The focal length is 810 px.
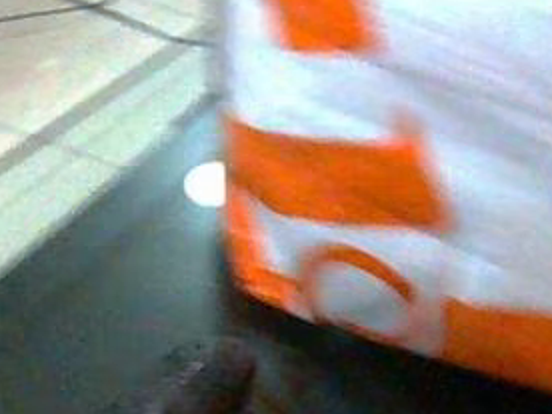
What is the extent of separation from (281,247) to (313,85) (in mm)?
77

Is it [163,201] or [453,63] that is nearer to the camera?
[453,63]

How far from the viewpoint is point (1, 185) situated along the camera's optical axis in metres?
1.32

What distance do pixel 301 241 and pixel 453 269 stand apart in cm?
7.1

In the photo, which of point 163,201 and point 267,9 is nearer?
point 267,9

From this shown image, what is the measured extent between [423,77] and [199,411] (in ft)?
0.73

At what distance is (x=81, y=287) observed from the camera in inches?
15.64

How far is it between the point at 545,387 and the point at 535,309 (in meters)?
0.04

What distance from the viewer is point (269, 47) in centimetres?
33.0

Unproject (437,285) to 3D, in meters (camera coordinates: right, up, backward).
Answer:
(0.065, -0.031, -0.320)

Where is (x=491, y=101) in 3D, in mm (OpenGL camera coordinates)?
(74, 37, -276)

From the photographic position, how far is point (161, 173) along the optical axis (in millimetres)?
464

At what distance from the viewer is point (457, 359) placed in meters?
0.33

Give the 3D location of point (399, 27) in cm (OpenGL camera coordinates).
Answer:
(4.3, 6.3, -28.7)

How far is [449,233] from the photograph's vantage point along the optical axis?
311 millimetres

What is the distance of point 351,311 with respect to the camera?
0.35 metres

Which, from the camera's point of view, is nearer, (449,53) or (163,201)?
(449,53)

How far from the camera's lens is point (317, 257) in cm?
34.9

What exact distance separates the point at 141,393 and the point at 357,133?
238 millimetres

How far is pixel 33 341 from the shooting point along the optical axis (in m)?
0.37

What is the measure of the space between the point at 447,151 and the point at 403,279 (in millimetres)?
61
